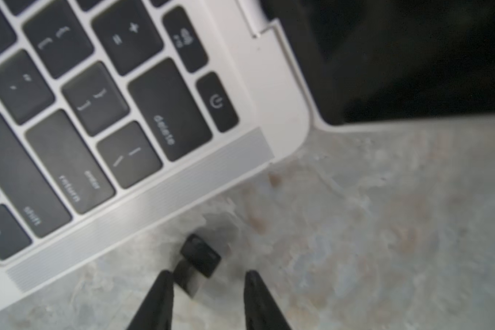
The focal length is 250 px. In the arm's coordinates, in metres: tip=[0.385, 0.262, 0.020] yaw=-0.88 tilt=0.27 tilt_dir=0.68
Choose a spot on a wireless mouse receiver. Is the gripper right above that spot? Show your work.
Wireless mouse receiver: at (198, 258)
Where the gripper would land: (213, 276)
Offset right in the image ≈ -0.006 m
Offset up in the image ≈ 0.007 m
Image right, in the arm's axes = (cos(yaw), sin(yaw)) = (cos(-0.88), sin(-0.88)) = (0.637, -0.771)
Image up, in the arm's axes = (-sin(yaw), cos(yaw)) = (0.771, 0.637)
Move = offset right × image right + offset up × image up = -0.006 × (0.637, -0.771) + 0.007 × (0.771, 0.637) = (0.002, 0.009) m
Target = tip + move = (0.385, 0.262) + (0.002, 0.009) = (0.387, 0.271) m
Distance to move = √(0.002² + 0.009²) = 0.009 m
Lined up (within 0.02 m)? 0.009 < 0.02, so yes
